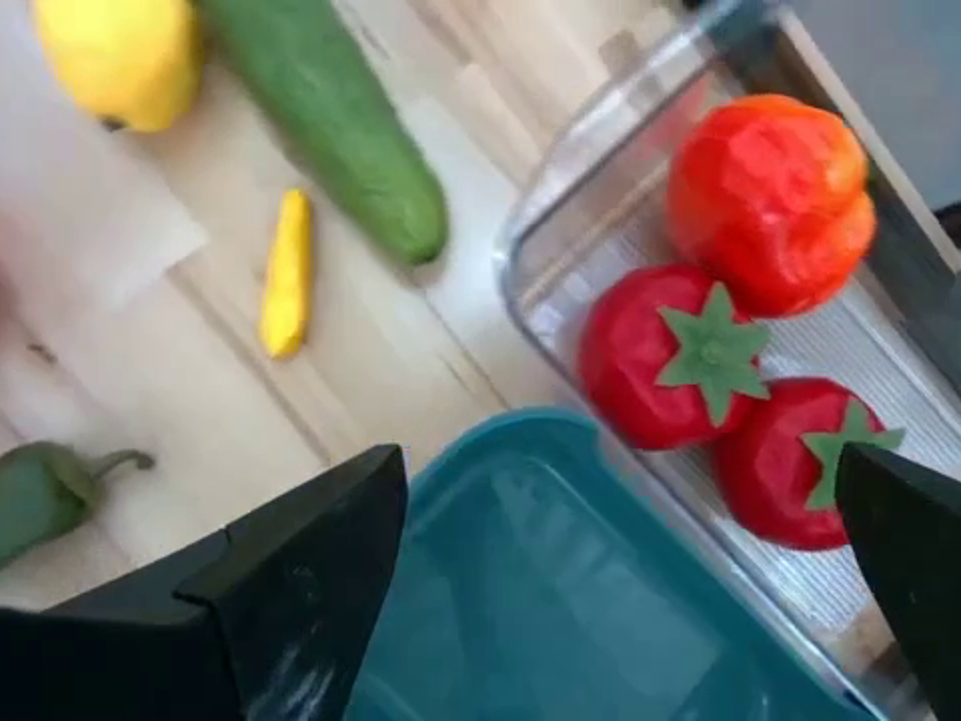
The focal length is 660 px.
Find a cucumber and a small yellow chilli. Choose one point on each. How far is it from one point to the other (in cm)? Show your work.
Cucumber: pixel (285, 41), depth ≈ 22.9 cm
Small yellow chilli: pixel (285, 303), depth ≈ 24.8 cm
Difference in the image plane ≈ 9.1 cm
Depth difference = 24.8 − 22.9 = 1.9 cm
Distance = √(difference in the image plane² + depth difference²) = √(9.1² + 1.9²) = 9.3 cm
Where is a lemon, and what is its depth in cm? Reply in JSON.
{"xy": [121, 43], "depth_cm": 21.4}
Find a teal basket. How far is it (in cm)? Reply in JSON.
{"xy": [561, 617], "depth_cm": 27.0}
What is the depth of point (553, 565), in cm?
27.0
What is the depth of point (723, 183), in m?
0.222
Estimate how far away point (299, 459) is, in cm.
25.7
